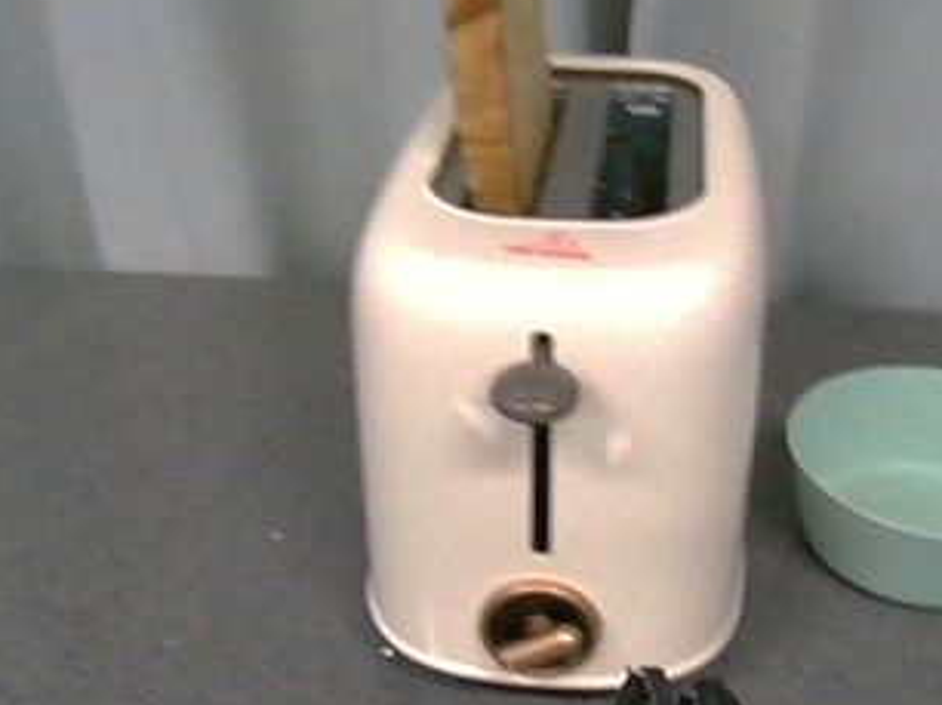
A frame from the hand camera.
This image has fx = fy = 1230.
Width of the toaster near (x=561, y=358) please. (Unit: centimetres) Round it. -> About 12 centimetres
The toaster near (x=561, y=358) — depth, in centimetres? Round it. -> About 34 centimetres
